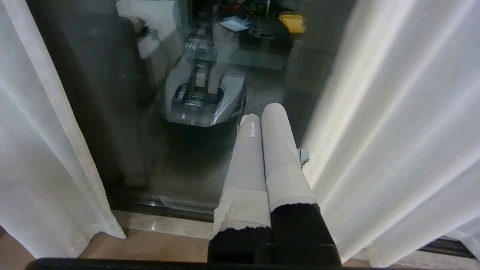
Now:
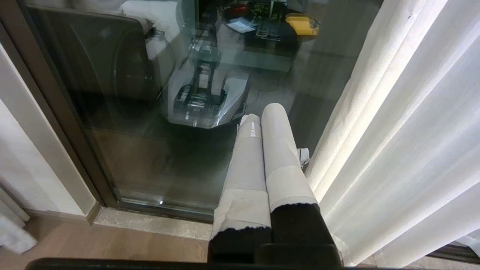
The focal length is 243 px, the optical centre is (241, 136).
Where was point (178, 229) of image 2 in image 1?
[177, 227]
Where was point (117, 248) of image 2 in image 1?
[117, 247]
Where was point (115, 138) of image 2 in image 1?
[113, 137]
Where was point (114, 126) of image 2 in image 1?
[112, 125]
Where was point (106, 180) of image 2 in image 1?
[105, 179]
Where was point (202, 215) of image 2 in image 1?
[201, 213]
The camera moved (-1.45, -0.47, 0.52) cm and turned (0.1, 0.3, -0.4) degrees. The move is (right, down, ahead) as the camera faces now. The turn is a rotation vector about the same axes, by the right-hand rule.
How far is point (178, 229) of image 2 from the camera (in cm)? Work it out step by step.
In image 1: (177, 227)
Lens distortion: small
Without the rotation = (177, 227) rotated by (-0.1, -0.3, 0.4) degrees = (175, 227)
Parallax in x = 175 - 178 = -3 px, too small to triangulate
Depth by eye ~ 114.9 cm
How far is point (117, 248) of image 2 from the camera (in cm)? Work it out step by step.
In image 1: (117, 247)
Lens distortion: small
Without the rotation = (117, 247) rotated by (-0.1, -0.3, 0.4) degrees = (115, 247)
Parallax in x = 115 - 117 = -2 px, too small to triangulate
Depth by eye ~ 107.9 cm
